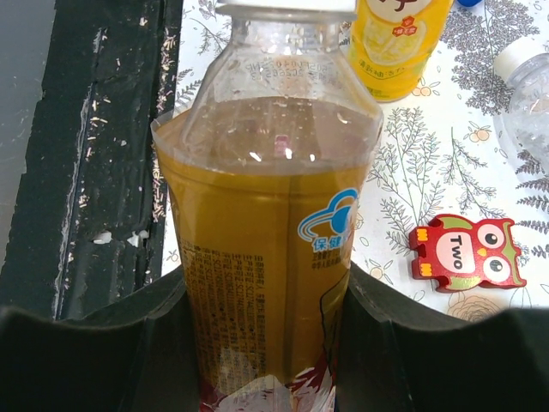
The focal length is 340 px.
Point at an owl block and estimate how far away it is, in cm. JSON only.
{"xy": [464, 253], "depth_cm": 23.3}
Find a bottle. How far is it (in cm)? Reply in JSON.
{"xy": [266, 163], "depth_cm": 6.7}
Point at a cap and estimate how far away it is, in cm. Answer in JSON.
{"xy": [523, 49], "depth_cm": 25.6}
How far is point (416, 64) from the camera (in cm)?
25.6
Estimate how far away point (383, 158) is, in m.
0.28
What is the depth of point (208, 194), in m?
0.07
